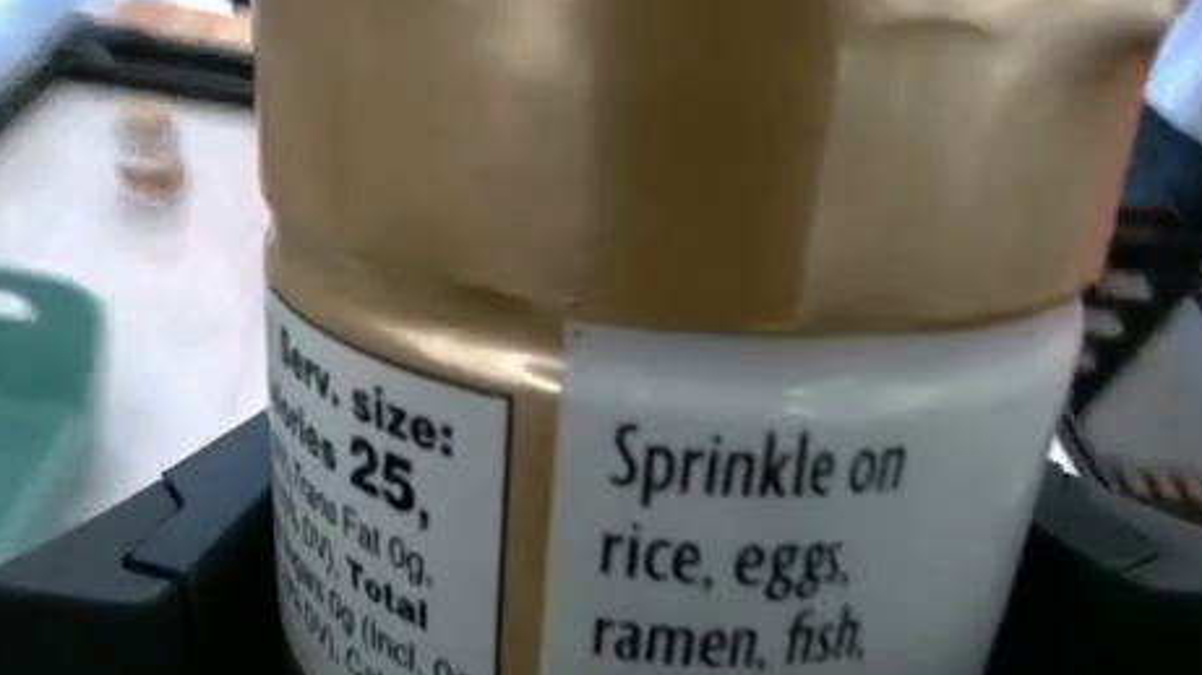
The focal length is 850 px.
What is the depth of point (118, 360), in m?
0.45
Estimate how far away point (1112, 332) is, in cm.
73.0
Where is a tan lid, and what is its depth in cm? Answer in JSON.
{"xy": [694, 48], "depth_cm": 4.4}
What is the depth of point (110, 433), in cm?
41.5
